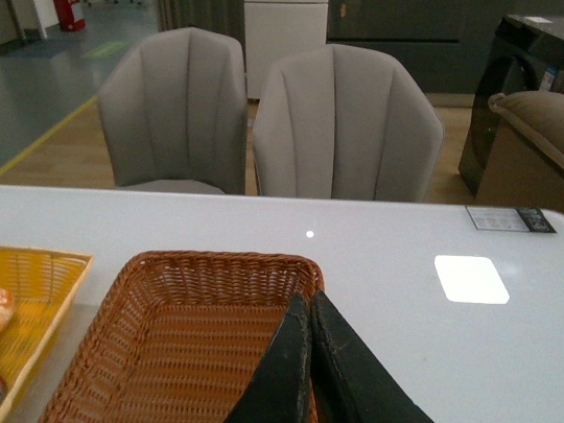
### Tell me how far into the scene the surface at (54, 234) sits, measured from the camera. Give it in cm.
68.9

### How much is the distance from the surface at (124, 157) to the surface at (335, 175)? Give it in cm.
64.9

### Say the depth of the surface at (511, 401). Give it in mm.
461

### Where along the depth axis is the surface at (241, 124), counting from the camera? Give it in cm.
111.7

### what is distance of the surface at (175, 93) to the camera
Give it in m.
1.157

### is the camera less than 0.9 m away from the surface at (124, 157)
No

